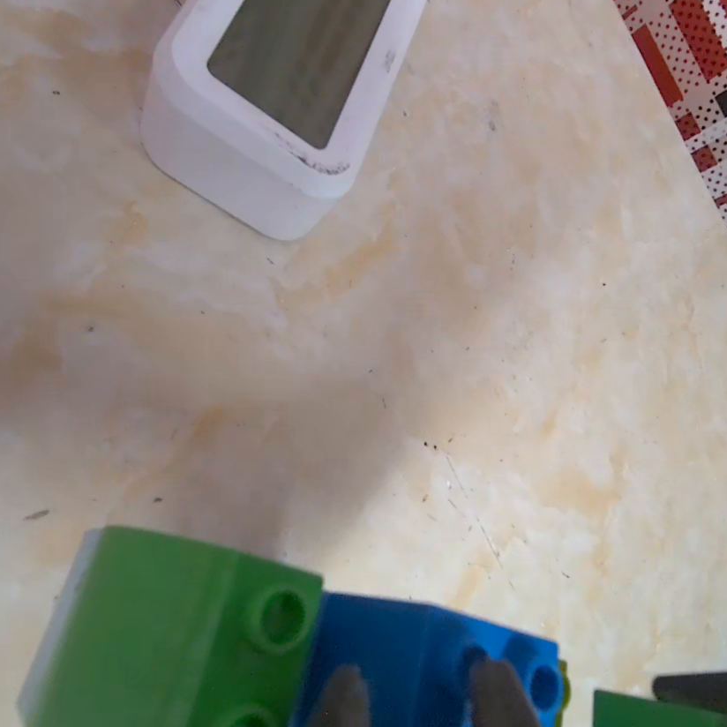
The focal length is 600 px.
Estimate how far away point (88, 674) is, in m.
0.089
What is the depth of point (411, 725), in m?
0.092
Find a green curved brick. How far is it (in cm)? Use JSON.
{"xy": [161, 688], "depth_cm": 8.5}
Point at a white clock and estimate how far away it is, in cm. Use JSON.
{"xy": [279, 56], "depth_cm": 21.3}
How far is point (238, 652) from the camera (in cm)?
8.8
